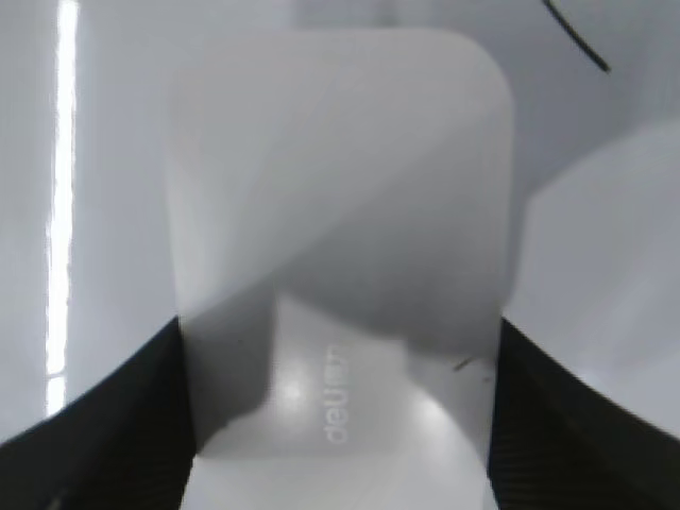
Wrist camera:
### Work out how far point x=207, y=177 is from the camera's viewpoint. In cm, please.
Point x=207, y=177 has a depth from the camera of 9.3 cm.

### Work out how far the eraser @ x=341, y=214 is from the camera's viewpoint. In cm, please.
The eraser @ x=341, y=214 has a depth from the camera of 9.4 cm.

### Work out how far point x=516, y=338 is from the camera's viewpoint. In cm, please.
Point x=516, y=338 has a depth from the camera of 10.1 cm.

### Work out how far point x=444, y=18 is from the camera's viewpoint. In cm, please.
Point x=444, y=18 has a depth from the camera of 15.6 cm.

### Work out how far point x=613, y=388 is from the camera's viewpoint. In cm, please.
Point x=613, y=388 has a depth from the camera of 18.4 cm.

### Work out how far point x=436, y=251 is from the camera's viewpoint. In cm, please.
Point x=436, y=251 has a depth from the camera of 9.6 cm.

